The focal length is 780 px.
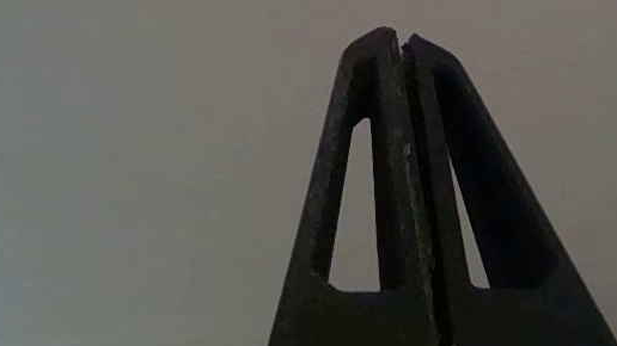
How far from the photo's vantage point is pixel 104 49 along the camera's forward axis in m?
0.582

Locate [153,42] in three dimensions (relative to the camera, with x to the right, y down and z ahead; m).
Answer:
(-0.114, -0.097, 0.573)

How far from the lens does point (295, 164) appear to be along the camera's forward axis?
661 millimetres

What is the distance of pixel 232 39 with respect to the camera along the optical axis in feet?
1.860

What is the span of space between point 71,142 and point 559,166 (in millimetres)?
408

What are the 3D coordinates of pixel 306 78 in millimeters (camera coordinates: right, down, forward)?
(0, -72, 590)

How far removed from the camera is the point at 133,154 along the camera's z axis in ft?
2.189

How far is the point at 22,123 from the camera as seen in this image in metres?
0.648

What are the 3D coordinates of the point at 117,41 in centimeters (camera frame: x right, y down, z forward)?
(-14.0, -9.8, 57.5)

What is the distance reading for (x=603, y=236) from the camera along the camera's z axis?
716 millimetres

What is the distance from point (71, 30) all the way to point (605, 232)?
49.3cm

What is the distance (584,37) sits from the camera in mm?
548

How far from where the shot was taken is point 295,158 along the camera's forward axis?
65.6 cm

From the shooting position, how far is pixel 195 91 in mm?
608

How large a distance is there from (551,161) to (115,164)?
0.369 m
